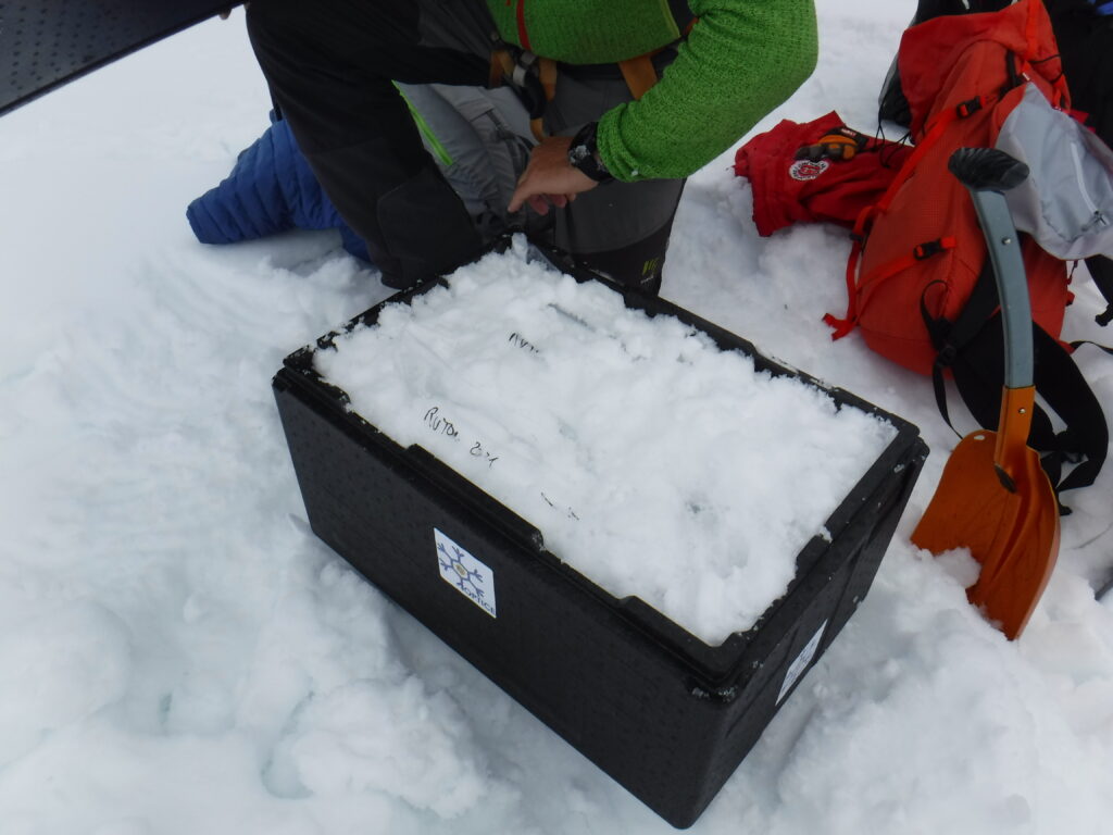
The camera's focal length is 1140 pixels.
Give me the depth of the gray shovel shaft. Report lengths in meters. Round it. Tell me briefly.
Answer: Estimated at 1.2 metres.
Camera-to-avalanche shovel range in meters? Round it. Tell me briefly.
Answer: 1.3 metres, roughly.
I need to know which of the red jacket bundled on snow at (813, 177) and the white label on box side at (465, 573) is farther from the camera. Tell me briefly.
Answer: Looks like the red jacket bundled on snow.
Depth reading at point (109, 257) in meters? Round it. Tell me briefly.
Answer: Close to 1.8 metres.
